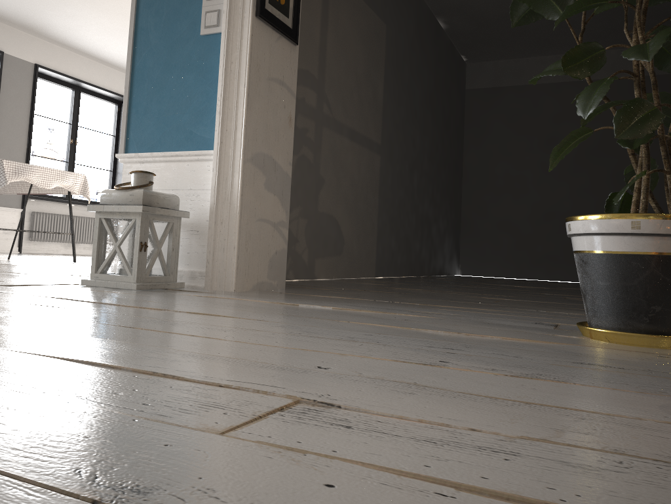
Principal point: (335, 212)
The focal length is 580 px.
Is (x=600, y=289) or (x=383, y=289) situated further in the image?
(x=383, y=289)

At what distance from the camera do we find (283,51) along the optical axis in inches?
107

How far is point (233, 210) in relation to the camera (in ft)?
7.94

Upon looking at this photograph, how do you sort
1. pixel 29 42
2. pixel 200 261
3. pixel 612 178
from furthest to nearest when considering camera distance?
pixel 29 42 → pixel 612 178 → pixel 200 261

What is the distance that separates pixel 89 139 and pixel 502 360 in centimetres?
5085

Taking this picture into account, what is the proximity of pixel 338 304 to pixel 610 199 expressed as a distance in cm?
92

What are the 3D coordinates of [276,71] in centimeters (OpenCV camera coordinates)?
(-27, -65, 267)

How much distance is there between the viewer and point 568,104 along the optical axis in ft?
25.0

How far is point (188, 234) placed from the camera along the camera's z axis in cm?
254

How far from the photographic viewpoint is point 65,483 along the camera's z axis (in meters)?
0.40

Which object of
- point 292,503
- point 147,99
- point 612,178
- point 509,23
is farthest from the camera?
point 612,178

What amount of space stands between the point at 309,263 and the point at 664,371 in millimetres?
3045

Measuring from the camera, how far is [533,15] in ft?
6.28

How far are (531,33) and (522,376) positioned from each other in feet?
22.9

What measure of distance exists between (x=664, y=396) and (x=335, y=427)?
493mm

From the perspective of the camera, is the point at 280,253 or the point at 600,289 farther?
the point at 280,253

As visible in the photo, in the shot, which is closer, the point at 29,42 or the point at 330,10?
the point at 330,10

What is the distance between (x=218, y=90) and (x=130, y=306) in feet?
3.84

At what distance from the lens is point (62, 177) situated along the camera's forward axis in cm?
494

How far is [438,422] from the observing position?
599 millimetres

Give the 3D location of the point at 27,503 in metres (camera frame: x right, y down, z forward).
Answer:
(-0.19, 0.18, 0.37)

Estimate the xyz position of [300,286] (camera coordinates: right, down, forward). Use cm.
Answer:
(-19, 39, 307)

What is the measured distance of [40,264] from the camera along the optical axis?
420cm
